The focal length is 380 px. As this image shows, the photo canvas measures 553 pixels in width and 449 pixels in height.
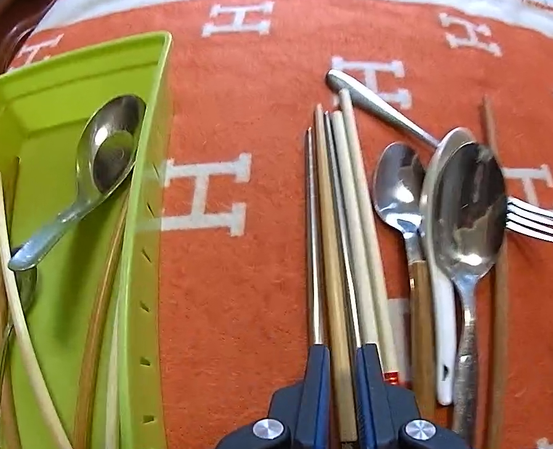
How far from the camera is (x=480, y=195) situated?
15.0 centimetres

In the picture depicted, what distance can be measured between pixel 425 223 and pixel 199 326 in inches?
4.09

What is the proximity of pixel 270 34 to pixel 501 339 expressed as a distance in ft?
0.748

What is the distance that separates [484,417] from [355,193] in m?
0.117

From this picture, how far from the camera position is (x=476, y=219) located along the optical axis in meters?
0.149

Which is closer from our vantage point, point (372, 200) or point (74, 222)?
point (74, 222)

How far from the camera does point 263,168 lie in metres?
0.184

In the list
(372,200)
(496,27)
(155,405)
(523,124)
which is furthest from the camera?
(496,27)

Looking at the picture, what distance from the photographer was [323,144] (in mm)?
185

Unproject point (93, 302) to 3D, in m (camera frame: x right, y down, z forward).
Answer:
(-0.083, 0.032, 0.153)

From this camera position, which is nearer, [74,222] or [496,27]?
[74,222]

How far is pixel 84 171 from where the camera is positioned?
6.90 inches

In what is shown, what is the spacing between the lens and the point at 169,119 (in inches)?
7.44

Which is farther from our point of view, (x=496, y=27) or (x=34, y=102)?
(x=496, y=27)

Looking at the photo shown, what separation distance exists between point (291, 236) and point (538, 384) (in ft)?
0.442

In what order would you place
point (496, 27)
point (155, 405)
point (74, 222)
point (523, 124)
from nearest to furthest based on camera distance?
point (155, 405)
point (74, 222)
point (523, 124)
point (496, 27)

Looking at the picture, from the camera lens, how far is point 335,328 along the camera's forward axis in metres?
0.144

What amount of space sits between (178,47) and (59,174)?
11.3 centimetres

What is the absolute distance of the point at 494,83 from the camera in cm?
21.7

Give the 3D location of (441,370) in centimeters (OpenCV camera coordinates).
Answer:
(6.4, 5.7, 13.0)

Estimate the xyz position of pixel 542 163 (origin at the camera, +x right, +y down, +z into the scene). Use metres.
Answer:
(0.158, -0.041, 0.187)

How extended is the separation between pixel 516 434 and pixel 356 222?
121 millimetres

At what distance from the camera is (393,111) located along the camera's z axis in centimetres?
19.6
